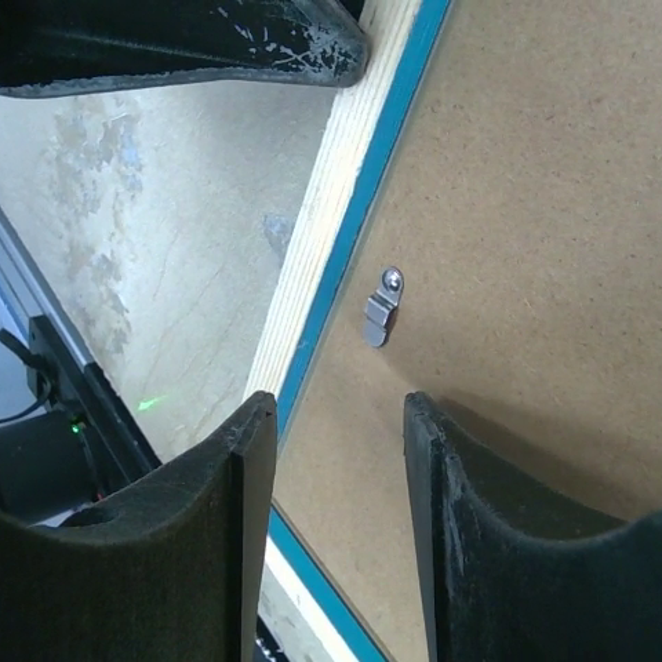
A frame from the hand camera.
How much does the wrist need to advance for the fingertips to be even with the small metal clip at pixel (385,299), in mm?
27 mm.

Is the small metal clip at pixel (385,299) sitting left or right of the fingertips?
Right.

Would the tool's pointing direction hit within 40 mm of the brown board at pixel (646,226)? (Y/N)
N.

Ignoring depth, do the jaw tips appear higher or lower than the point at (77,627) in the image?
Higher.

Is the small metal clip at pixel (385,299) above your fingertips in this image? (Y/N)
Y.

